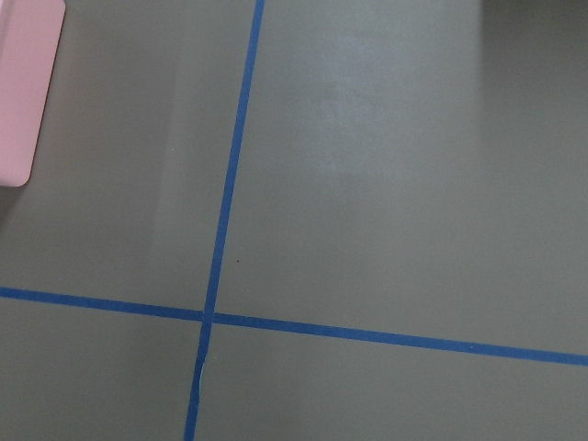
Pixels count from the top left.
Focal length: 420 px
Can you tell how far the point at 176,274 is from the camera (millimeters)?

422 mm

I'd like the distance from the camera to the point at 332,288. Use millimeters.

420 mm

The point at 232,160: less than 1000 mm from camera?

yes

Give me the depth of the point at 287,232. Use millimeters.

431 mm

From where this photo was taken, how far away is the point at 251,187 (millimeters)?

441 mm

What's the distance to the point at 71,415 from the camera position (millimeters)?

394 mm

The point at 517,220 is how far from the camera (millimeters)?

435 mm

